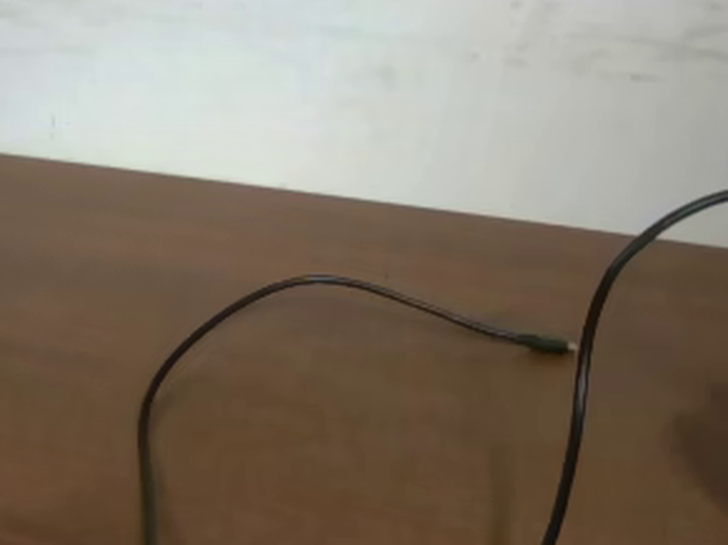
Prompt: What's the distance to pixel 28,193 from the camera position? Use inches.
Response: approximately 23.6 inches

Prompt: What's the distance to pixel 153,301 from the camera position? Use inches.
Response: approximately 18.9 inches

Prompt: What's the distance to pixel 376,218 from the camera position? Use inches.
Response: approximately 24.2 inches

Prompt: What's the distance to pixel 376,286 from the camera position? Use inches.
Response: approximately 20.4 inches

Prompt: What's the distance to pixel 48,388 from the camera position? Use inches.
Response: approximately 15.5 inches

Prompt: What's the distance to pixel 203,243 from the camera position? Use inches.
Response: approximately 21.7 inches

Prompt: Find the distance between pixel 719,116 and the camera. Use inches.
Response: approximately 23.0 inches

